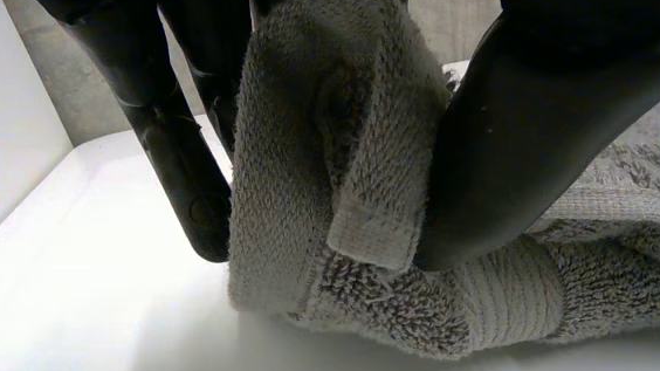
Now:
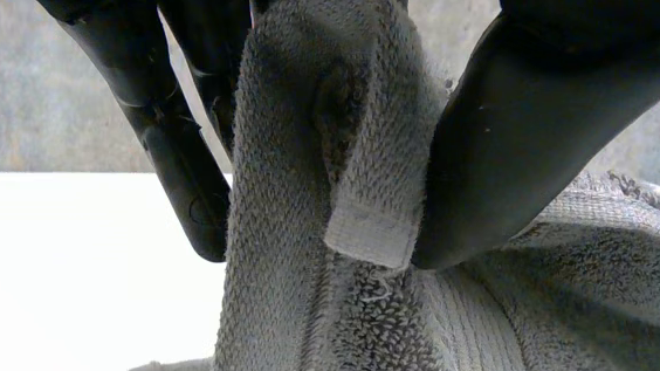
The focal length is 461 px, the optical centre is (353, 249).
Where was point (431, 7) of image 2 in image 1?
out of view
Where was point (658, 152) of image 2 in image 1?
out of view
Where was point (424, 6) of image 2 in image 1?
out of view
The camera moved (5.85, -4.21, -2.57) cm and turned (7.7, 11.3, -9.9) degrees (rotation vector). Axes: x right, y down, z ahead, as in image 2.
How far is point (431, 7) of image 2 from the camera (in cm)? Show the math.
Match in image 1: out of view, so can't triangulate
Depth ≈ 69.7 cm
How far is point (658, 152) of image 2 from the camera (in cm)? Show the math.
Match in image 1: out of view, so can't triangulate
Depth ≈ 97.5 cm
